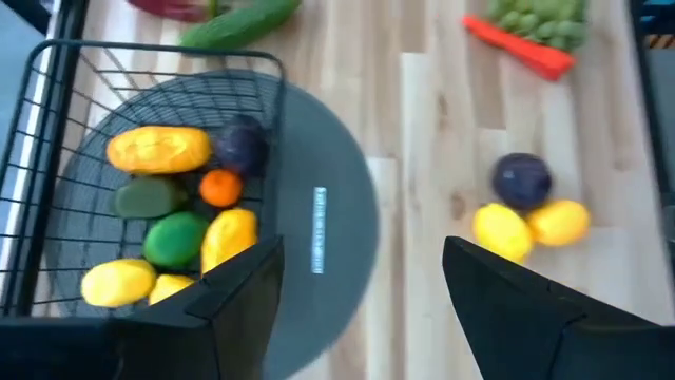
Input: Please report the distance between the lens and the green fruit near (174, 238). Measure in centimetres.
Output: 34 cm.
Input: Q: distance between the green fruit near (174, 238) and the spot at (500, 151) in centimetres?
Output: 39 cm.
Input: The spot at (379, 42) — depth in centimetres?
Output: 44 cm.
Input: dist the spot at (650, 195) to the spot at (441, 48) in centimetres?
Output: 32 cm.
